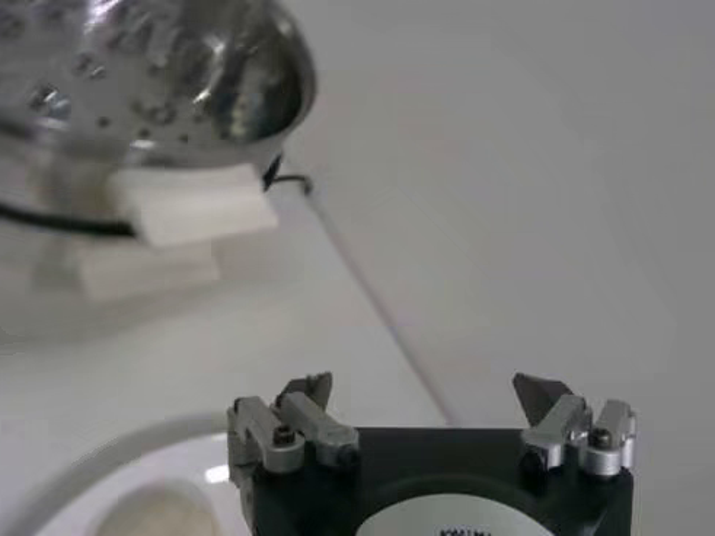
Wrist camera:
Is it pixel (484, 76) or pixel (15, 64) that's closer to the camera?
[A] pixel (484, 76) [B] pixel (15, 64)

[B]

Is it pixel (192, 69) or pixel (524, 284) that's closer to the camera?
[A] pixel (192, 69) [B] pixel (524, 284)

[A]

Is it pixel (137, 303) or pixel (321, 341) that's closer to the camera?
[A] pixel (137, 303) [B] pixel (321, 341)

[A]

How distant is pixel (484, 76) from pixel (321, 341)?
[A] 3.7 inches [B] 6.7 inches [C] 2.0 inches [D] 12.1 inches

[D]

